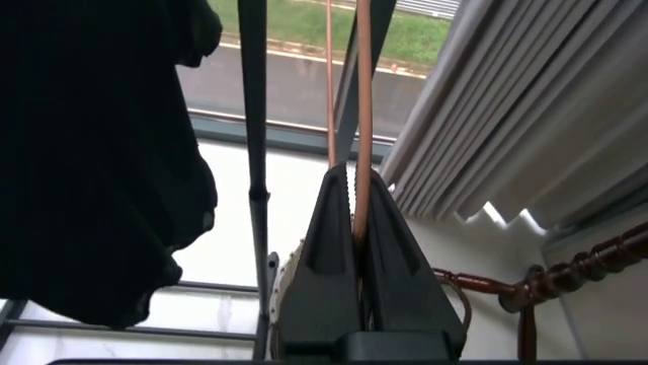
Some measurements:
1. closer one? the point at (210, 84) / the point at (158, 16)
It's the point at (158, 16).
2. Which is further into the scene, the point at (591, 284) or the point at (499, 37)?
The point at (591, 284) is further.
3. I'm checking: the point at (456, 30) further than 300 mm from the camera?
Yes
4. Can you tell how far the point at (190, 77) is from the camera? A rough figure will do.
It's roughly 1203 mm from the lens.
